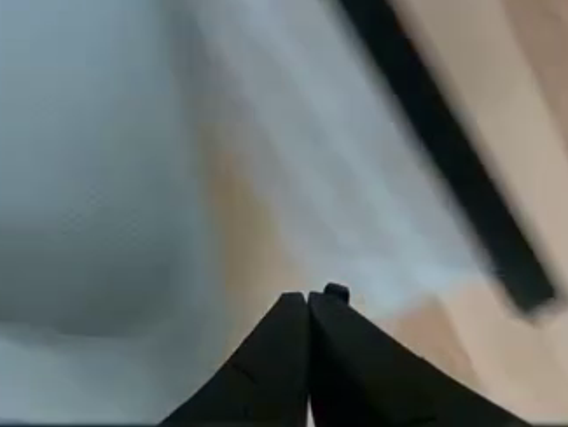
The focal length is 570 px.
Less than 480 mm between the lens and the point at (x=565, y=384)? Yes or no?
yes
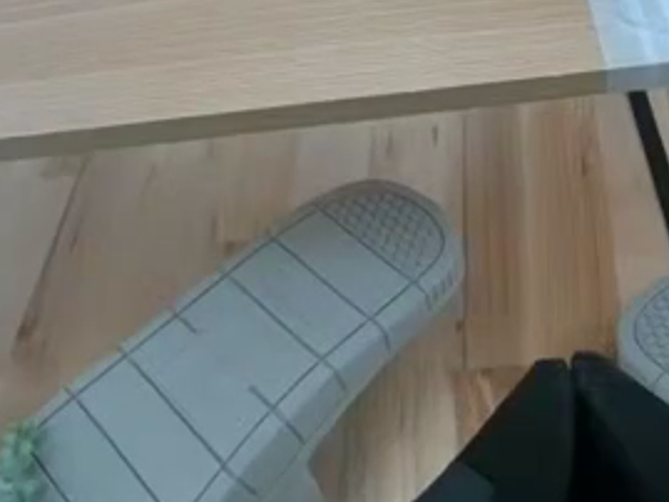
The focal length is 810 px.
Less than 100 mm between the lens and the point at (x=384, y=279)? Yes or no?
no
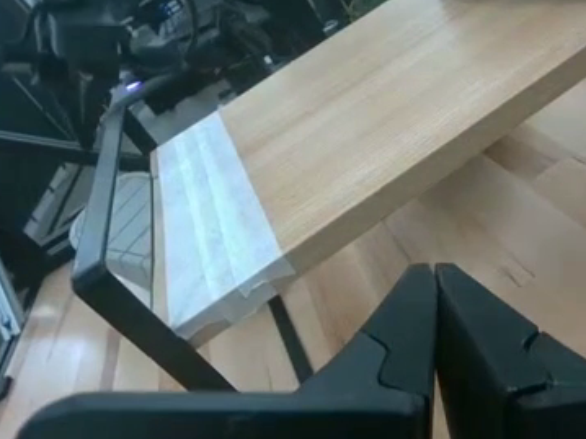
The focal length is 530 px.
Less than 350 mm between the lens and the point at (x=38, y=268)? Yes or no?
no
